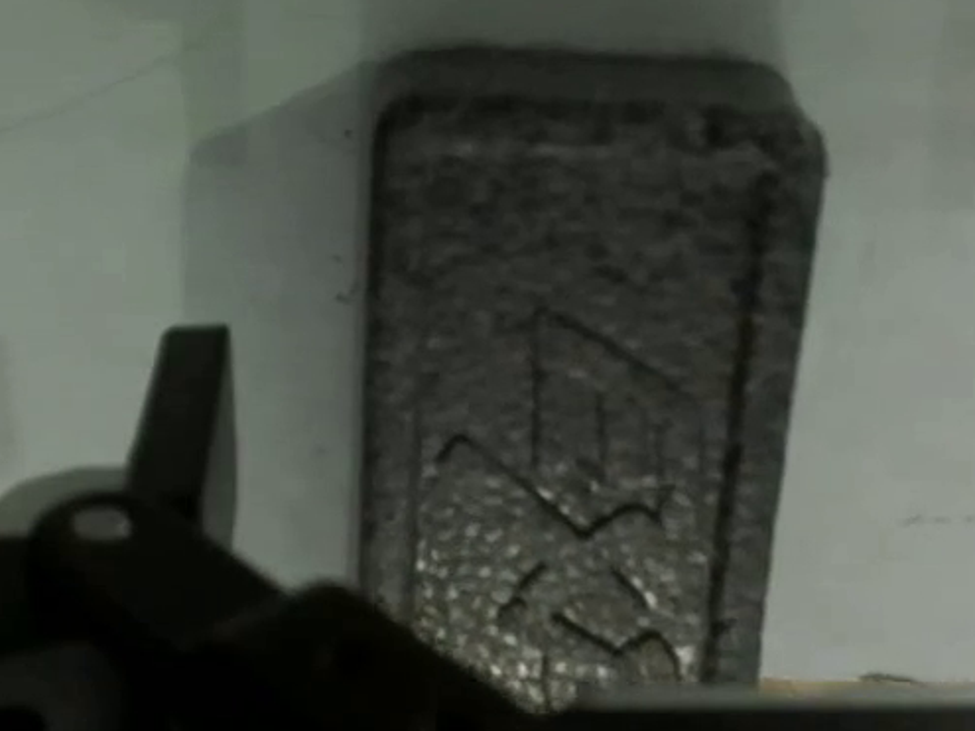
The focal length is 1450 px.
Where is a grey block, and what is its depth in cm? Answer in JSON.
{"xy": [597, 182], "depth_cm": 16.0}
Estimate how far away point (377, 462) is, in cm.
17.3
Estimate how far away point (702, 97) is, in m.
0.161
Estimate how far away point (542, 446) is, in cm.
17.1
